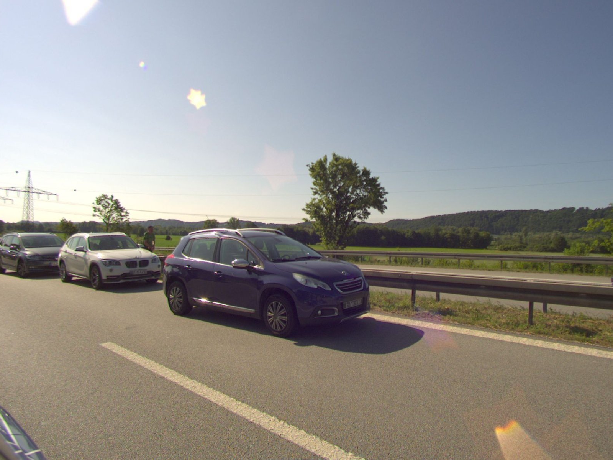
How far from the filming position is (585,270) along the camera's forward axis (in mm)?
18480

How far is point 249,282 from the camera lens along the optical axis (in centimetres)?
578

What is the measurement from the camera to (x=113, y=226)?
209 feet

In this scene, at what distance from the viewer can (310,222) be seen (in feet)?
102

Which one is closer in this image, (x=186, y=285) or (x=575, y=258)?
(x=186, y=285)

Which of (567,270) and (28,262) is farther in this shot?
(567,270)

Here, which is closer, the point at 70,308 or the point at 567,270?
the point at 70,308

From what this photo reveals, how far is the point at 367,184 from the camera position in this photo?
30.8 metres

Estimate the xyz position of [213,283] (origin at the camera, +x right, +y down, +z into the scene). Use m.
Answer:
(-1.51, 0.86, 6.25)

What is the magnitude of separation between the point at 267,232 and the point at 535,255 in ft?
49.4

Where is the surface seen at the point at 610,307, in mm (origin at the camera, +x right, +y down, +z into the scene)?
(4010, 990, 5059)

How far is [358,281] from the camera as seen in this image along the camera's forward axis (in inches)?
224

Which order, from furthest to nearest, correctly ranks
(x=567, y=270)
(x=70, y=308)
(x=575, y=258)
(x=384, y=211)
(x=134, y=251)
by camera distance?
1. (x=384, y=211)
2. (x=567, y=270)
3. (x=575, y=258)
4. (x=134, y=251)
5. (x=70, y=308)

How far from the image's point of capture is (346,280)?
5.65 meters

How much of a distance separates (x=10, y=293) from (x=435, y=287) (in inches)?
415

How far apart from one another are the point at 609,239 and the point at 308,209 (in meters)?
18.4

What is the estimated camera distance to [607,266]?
18.0 meters

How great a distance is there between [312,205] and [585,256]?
17.8 m

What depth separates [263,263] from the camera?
5627mm

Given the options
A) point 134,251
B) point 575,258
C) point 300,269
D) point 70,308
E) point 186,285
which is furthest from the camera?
point 575,258

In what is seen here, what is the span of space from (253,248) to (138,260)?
20.3 ft

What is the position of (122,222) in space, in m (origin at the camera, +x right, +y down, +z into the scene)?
(-32.34, -1.21, 66.87)

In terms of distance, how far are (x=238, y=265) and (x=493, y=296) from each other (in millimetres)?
3982
